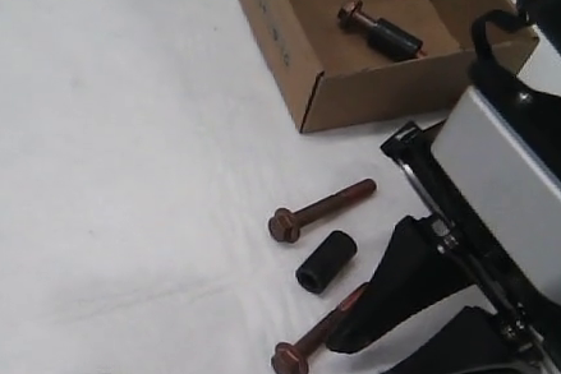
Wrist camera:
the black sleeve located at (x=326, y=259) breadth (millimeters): 17
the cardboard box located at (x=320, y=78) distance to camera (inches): 14.0
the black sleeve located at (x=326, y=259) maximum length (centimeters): 3.9
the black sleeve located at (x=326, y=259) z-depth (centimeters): 32.9
